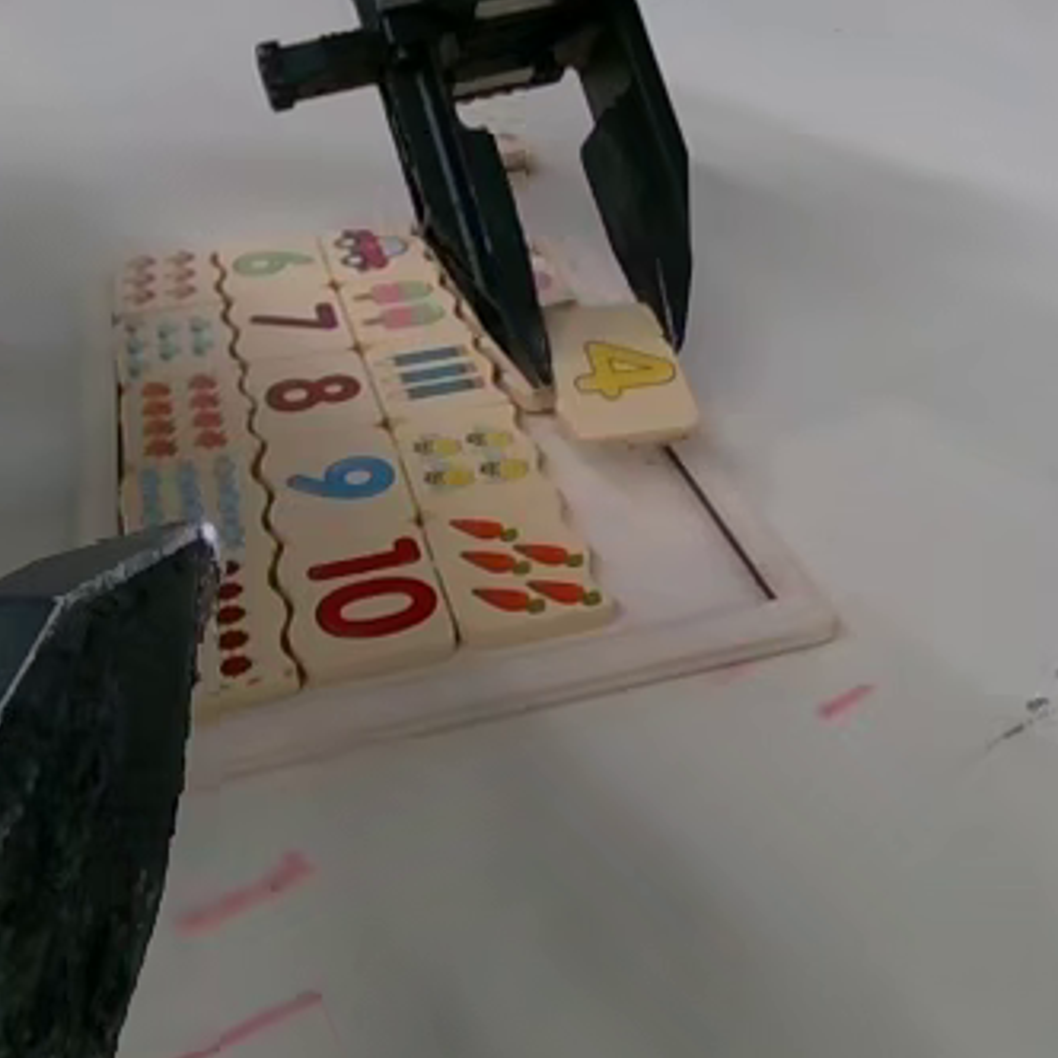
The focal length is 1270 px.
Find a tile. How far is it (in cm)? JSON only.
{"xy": [623, 393], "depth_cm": 27.0}
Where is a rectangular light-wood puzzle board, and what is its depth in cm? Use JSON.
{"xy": [444, 562], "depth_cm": 24.6}
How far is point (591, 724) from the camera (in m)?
0.212
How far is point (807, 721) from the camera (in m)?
0.213
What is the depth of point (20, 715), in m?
0.068
